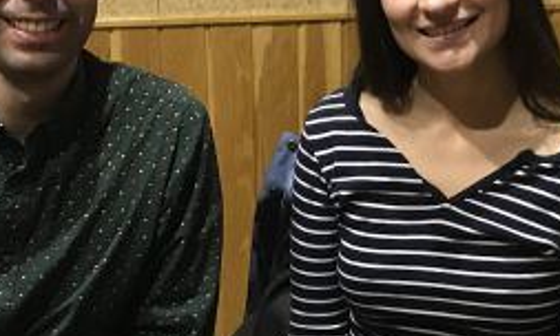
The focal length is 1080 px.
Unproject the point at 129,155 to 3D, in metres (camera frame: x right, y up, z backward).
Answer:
(-0.23, 0.02, -1.73)

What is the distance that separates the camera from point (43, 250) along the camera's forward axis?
5.58 feet

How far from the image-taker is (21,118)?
1699 mm

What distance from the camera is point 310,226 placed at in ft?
5.80

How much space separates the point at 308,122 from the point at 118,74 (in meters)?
0.32

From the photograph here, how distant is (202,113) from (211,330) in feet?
1.17

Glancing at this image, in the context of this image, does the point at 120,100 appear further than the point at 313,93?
No

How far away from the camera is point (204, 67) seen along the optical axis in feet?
8.70

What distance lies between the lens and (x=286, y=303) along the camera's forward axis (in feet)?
6.15

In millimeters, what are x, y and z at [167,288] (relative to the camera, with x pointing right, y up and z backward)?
(-180, -195, -1777)

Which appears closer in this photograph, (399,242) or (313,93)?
(399,242)

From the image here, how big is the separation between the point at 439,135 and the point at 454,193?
4.2 inches

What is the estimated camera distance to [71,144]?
1702mm

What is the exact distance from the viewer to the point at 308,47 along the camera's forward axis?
267 cm

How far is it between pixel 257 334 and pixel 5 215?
0.47 meters

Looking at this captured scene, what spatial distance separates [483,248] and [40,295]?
2.24ft

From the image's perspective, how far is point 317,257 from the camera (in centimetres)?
176

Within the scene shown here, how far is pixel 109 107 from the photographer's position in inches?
68.7

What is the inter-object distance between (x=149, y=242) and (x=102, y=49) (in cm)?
96

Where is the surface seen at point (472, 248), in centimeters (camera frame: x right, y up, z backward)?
(30, -12, -164)

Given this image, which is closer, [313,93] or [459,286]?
[459,286]
